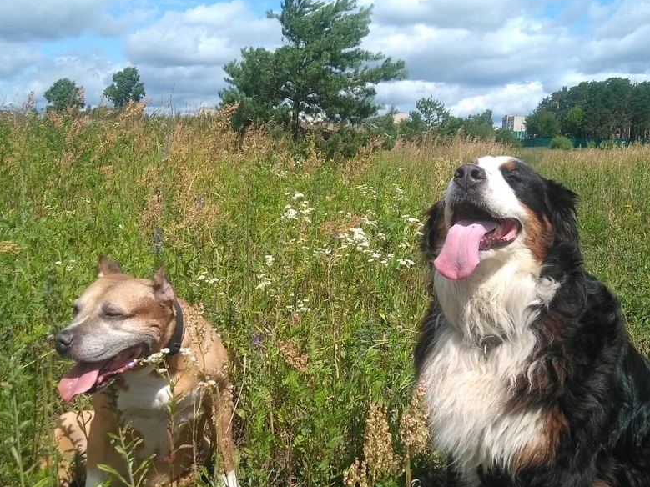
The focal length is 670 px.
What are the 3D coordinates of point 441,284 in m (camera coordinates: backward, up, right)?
(-2.81, -0.17, 0.49)

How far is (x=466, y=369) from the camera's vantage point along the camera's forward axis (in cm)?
273

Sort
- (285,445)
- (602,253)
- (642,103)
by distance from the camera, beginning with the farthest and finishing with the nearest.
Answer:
1. (642,103)
2. (602,253)
3. (285,445)

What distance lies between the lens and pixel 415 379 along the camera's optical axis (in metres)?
3.13

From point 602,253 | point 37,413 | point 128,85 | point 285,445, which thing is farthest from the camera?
point 128,85

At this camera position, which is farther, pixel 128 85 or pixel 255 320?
pixel 128 85

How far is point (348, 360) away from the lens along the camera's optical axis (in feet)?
11.1

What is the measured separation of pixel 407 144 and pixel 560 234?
10.8 metres

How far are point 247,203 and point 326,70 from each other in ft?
32.3

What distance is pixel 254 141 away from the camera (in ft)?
26.1

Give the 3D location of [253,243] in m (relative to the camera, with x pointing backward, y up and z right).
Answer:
(-4.35, -0.01, -0.45)

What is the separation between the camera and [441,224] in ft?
9.57

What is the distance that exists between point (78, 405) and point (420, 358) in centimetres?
142

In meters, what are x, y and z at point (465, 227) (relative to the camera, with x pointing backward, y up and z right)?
(-2.73, 0.07, 0.57)

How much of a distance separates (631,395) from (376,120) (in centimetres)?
1258

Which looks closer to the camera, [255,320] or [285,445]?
[285,445]

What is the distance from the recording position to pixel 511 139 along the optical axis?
2618cm

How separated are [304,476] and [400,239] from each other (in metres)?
2.61

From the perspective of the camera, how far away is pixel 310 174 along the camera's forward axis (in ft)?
22.8

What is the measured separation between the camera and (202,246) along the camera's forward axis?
4.28 metres

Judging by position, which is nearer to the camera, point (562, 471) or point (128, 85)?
point (562, 471)

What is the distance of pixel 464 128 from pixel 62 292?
1393 centimetres

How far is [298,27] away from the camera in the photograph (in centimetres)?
1450
